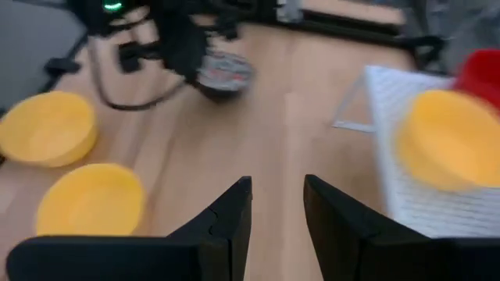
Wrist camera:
Determine whether the yellow mini bowl seen at (448, 133) is positioned to the right of the gripper in the frame. Answer yes or no.
yes
Question for the scene: gripper goes 10 inches ahead in its facing direction — is the yellow mini bowl seen at (448, 133) still beyond it? Answer yes or no.
no
